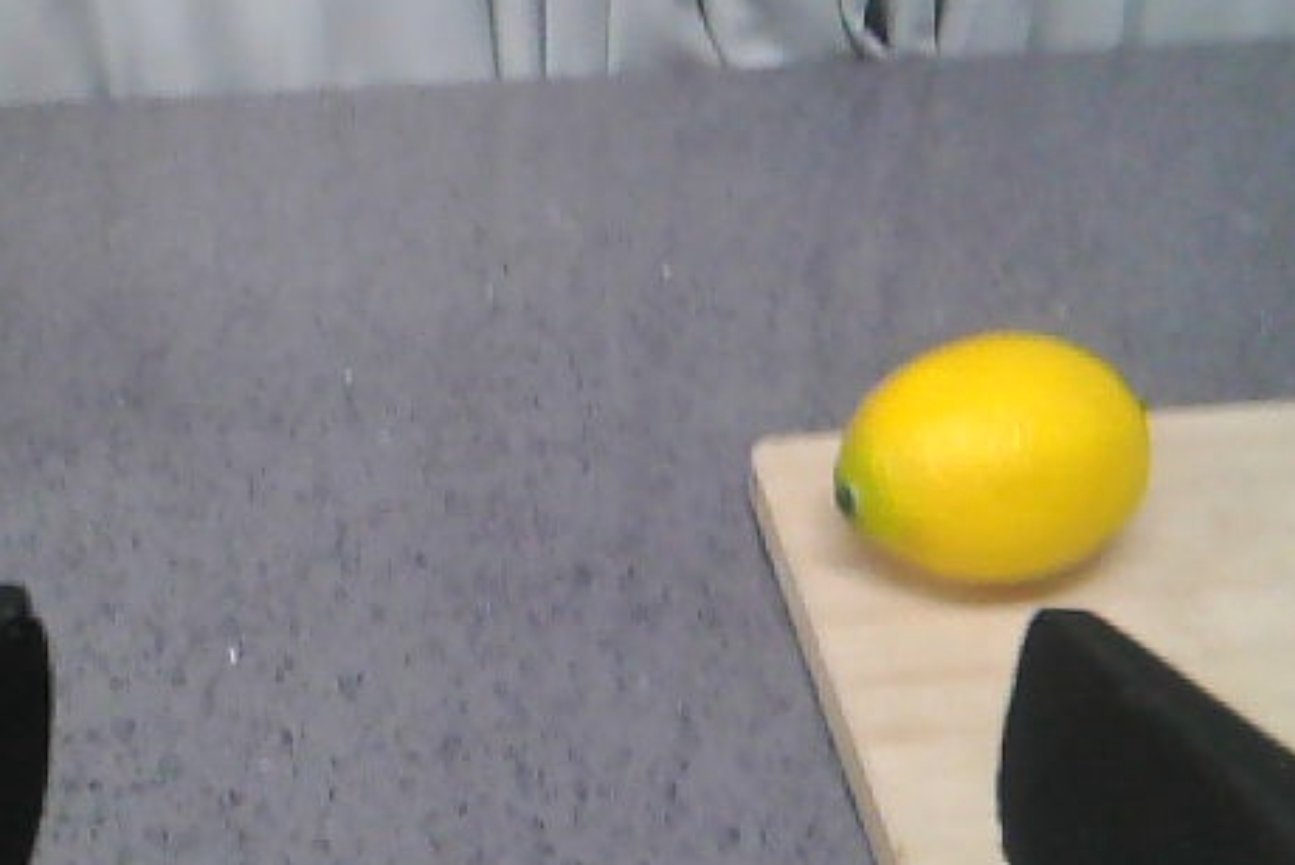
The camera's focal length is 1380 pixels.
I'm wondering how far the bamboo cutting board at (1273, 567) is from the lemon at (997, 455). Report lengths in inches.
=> Roughly 4.1 inches.
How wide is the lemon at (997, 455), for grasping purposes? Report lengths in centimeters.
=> That'd be about 7.8 centimeters.
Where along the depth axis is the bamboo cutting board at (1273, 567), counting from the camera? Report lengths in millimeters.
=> I'd say 390 millimeters.
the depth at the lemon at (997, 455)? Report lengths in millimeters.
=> 350 millimeters, roughly.
